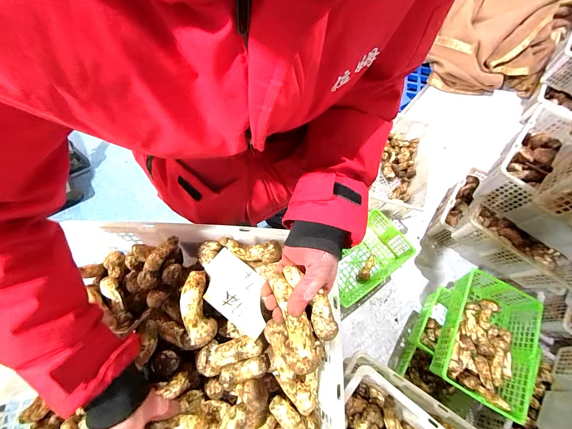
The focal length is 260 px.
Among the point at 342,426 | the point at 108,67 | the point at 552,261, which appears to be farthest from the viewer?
the point at 552,261

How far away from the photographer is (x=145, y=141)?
0.232 m

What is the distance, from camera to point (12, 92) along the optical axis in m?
0.169

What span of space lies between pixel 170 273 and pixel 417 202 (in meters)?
1.015

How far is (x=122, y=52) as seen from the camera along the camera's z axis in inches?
6.18

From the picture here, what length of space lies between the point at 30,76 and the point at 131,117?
0.187 feet

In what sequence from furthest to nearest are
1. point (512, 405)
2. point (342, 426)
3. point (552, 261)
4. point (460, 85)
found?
point (460, 85) > point (552, 261) > point (512, 405) > point (342, 426)

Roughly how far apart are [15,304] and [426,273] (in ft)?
3.931

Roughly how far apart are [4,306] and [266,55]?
1.097ft

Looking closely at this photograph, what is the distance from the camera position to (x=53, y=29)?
0.139 metres

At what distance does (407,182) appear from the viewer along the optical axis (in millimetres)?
1230

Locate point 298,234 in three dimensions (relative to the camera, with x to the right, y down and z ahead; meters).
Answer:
(0.017, 0.027, 0.357)

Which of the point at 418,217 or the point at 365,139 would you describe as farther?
the point at 418,217

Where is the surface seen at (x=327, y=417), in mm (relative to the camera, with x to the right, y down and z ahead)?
(59, 291, 377)

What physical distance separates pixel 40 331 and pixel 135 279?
0.191 meters

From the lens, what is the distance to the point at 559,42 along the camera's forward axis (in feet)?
5.056

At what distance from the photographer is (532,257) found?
832 millimetres

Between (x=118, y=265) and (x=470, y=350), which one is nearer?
(x=118, y=265)

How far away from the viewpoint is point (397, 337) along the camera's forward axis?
97.5 cm

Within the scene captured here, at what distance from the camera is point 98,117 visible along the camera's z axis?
0.650 ft

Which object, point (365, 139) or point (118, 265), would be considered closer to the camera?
point (365, 139)

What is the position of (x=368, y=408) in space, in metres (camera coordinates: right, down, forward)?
(0.167, 0.395, 0.536)

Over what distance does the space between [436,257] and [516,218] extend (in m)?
0.360
